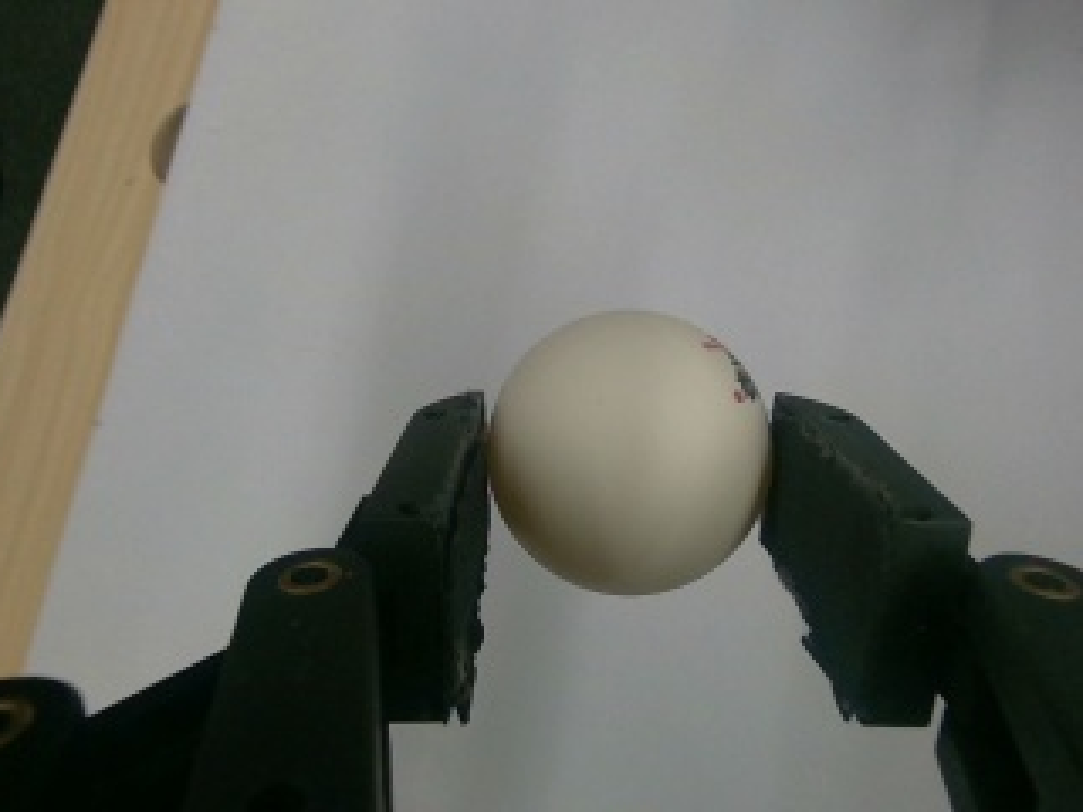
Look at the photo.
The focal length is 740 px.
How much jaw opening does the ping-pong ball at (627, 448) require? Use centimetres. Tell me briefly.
The ping-pong ball at (627, 448): about 3.3cm.
